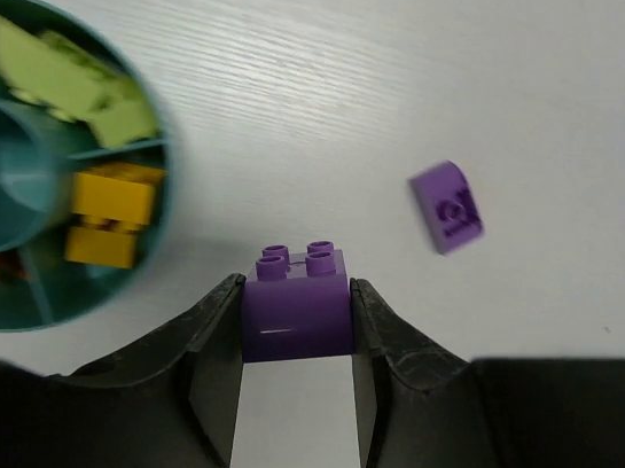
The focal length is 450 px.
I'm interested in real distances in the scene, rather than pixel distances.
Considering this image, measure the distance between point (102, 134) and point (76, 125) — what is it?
0.044 feet

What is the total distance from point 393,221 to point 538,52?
0.164m

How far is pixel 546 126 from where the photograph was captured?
340 millimetres

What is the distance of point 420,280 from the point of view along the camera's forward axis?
34.6 centimetres

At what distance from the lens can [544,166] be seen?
0.346m

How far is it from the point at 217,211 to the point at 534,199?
0.799ft

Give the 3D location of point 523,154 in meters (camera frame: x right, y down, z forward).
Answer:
(0.161, -0.061, 0.341)

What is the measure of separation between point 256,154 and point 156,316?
132 mm

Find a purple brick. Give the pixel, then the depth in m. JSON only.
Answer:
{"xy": [294, 302], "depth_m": 0.135}

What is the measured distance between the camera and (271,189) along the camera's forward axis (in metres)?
0.312

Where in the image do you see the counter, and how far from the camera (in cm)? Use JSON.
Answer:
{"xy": [474, 49], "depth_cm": 31.8}

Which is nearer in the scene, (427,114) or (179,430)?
(179,430)

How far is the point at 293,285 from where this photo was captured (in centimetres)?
13.8

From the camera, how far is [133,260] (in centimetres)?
24.5

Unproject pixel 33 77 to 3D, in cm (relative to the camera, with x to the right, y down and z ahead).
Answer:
(-11.9, -6.7, 19.2)

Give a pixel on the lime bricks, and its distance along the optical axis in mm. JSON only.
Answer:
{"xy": [72, 67], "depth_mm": 201}

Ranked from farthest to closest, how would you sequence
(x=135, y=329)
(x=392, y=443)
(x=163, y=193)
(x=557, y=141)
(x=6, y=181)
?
(x=557, y=141), (x=135, y=329), (x=6, y=181), (x=163, y=193), (x=392, y=443)

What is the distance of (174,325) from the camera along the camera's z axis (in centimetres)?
10.0

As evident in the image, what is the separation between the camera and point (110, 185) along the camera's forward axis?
205 millimetres

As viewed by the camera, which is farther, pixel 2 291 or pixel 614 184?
pixel 614 184
